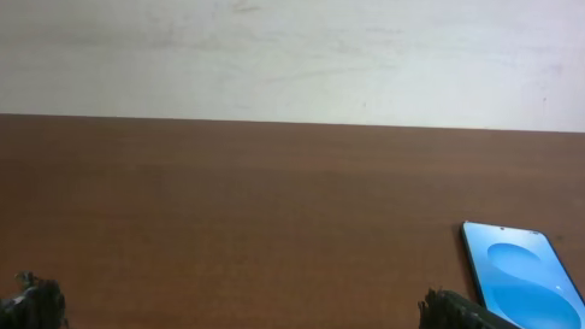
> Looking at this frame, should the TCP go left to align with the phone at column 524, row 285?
no
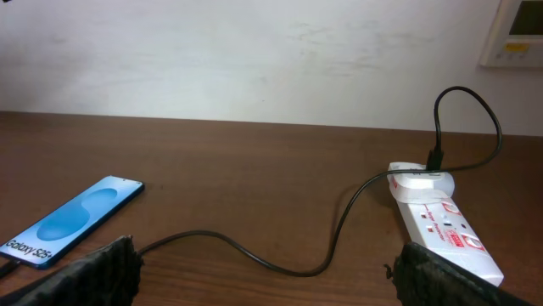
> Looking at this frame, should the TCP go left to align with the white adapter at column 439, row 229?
no
